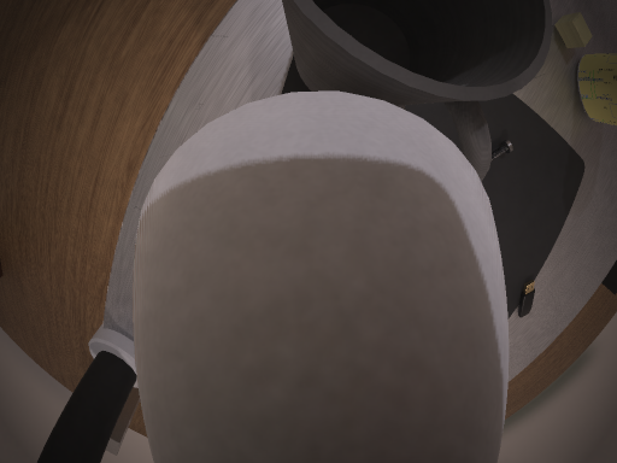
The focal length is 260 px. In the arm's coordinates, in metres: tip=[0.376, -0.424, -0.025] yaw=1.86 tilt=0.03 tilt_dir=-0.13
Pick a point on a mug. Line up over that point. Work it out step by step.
Mug: at (424, 51)
Going straight down, the gripper lands at: (323, 256)
Error right in the picture ≈ 0.053 m
Error up in the picture ≈ 0.132 m
Picture right, in the arm's axes = (cos(yaw), sin(yaw)) = (cos(1.86), sin(1.86)) = (-0.285, 0.958)
Picture up, in the arm's axes = (-sin(yaw), cos(yaw)) = (-0.958, -0.285)
Move = error right × picture right + error up × picture up = 0.053 × (-0.285, 0.958) + 0.132 × (-0.958, -0.285) = (-0.142, 0.013) m
Target = tip + move = (0.376, -0.424) + (-0.142, 0.013) = (0.234, -0.411) m
Distance to move = √((-0.142)² + 0.013²) = 0.143 m
Lined up before the move (within 0.02 m)? 0.143 ≥ 0.02, so no
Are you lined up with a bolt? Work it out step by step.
Bolt: at (501, 148)
Going straight down, the gripper lands at: (323, 256)
Error right in the picture ≈ 0.127 m
Error up in the picture ≈ 0.082 m
Picture right, in the arm's axes = (cos(yaw), sin(yaw)) = (cos(1.86), sin(1.86)) = (-0.285, 0.958)
Picture up, in the arm's axes = (-sin(yaw), cos(yaw)) = (-0.958, -0.285)
Move = error right × picture right + error up × picture up = 0.127 × (-0.285, 0.958) + 0.082 × (-0.958, -0.285) = (-0.115, 0.098) m
Target = tip + move = (0.376, -0.424) + (-0.115, 0.098) = (0.261, -0.326) m
Distance to move = √((-0.115)² + 0.098²) = 0.151 m
Lined up (within 0.02 m)? 0.151 ≥ 0.02, so no
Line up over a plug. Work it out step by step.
Plug: at (527, 299)
Going straight down, the gripper lands at: (323, 256)
Error right in the picture ≈ 0.215 m
Error up in the picture ≈ -0.060 m
Picture right, in the arm's axes = (cos(yaw), sin(yaw)) = (cos(1.86), sin(1.86)) = (-0.285, 0.958)
Picture up, in the arm's axes = (-sin(yaw), cos(yaw)) = (-0.958, -0.285)
Move = error right × picture right + error up × picture up = 0.215 × (-0.285, 0.958) + (-0.060) × (-0.958, -0.285) = (-0.004, 0.223) m
Target = tip + move = (0.376, -0.424) + (-0.004, 0.223) = (0.372, -0.201) m
Distance to move = √((-0.004)² + 0.223²) = 0.223 m
Lined up before the move (within 0.02 m)? 0.223 ≥ 0.02, so no
